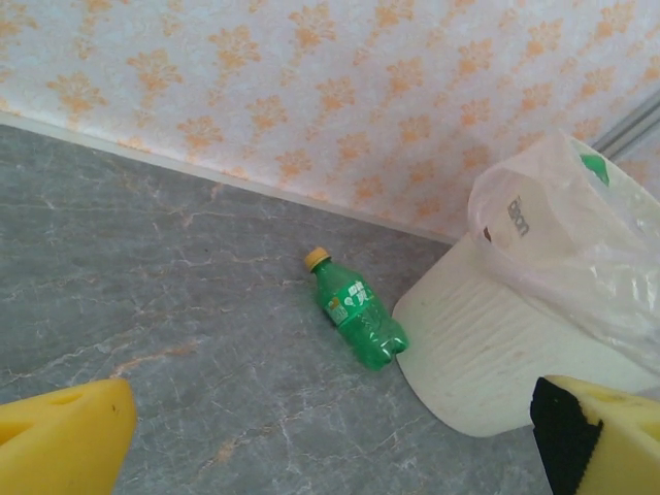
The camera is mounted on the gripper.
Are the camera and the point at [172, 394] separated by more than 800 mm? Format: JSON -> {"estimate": false}
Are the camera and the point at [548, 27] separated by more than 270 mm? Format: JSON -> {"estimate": true}
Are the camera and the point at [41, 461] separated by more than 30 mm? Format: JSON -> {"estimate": true}
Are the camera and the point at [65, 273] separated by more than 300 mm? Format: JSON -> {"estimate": true}
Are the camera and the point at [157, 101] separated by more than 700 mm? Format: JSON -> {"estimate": false}
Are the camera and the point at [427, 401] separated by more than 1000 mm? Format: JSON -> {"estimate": false}
